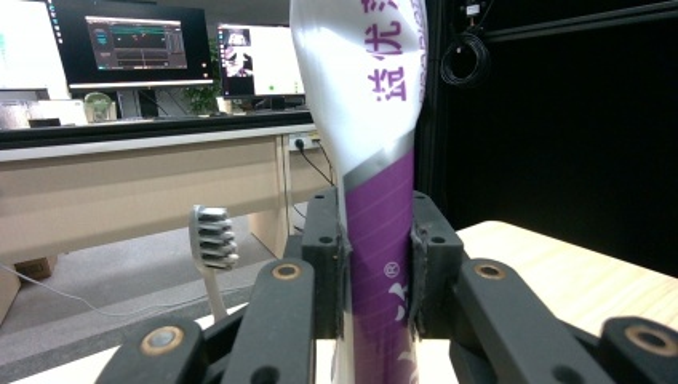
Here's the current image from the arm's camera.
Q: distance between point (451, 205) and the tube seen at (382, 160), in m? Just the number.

1.42

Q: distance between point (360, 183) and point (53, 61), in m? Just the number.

1.86

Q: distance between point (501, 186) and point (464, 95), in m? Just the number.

0.36

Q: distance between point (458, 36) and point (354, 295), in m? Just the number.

1.30

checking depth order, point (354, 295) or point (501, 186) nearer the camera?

point (354, 295)

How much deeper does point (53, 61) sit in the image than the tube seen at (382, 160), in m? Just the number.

1.34

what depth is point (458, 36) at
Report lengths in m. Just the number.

1.19

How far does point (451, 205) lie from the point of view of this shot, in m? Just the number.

1.43

